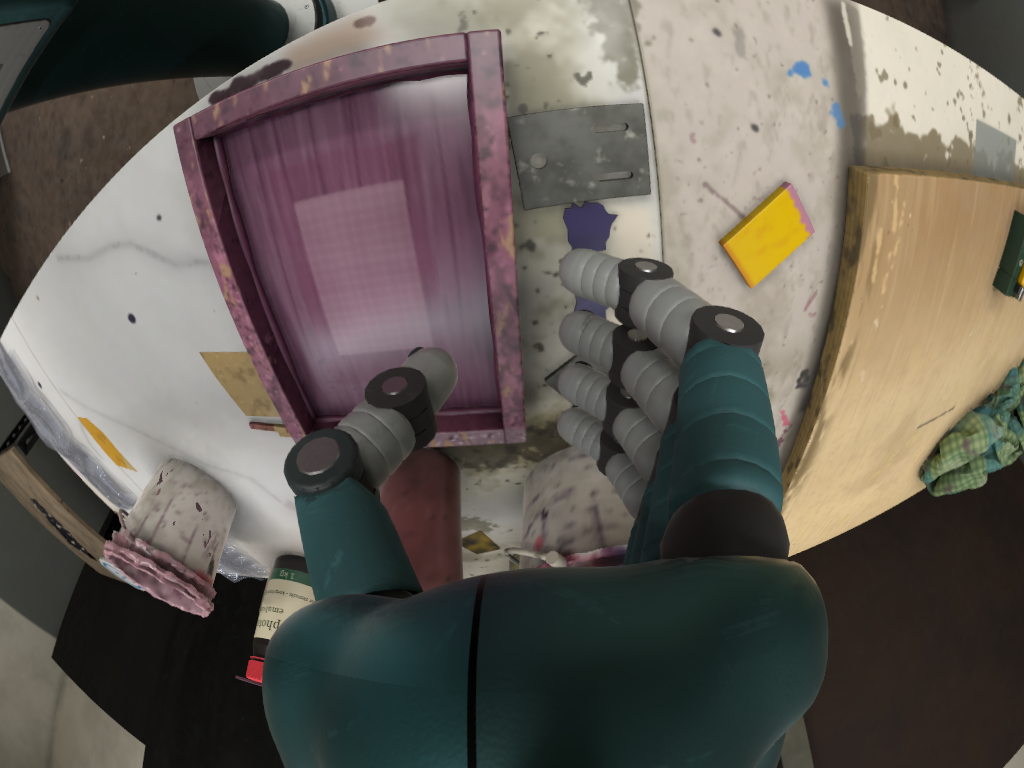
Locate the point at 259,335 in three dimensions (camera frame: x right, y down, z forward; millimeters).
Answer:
(-143, -27, 189)

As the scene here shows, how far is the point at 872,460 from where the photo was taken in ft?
1.066

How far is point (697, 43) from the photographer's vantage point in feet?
0.409

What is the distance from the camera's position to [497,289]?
0.587 feet

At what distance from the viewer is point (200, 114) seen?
0.109 m

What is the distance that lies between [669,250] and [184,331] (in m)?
0.327

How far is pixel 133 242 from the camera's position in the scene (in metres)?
0.165

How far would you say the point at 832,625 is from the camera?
1.510 feet

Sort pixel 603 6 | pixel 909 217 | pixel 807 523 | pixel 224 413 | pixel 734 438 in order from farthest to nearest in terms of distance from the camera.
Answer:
pixel 807 523, pixel 224 413, pixel 909 217, pixel 603 6, pixel 734 438

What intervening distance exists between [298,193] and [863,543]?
1032 millimetres

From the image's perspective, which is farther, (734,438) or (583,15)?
(583,15)

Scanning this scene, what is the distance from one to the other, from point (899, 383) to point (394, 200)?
44.5 cm

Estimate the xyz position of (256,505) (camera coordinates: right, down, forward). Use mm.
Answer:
(-277, 132, 350)

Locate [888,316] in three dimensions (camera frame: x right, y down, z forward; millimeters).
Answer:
(291, -52, 201)

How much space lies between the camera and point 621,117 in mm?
150

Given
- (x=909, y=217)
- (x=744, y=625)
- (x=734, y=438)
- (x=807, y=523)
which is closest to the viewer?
(x=744, y=625)

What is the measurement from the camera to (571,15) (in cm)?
12.1

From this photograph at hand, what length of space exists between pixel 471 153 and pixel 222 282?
0.145 metres

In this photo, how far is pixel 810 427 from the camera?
0.920 ft

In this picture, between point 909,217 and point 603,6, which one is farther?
point 909,217

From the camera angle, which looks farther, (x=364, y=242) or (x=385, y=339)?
(x=385, y=339)

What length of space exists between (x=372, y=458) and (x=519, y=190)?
14.4 cm

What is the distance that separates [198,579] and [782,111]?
558 millimetres
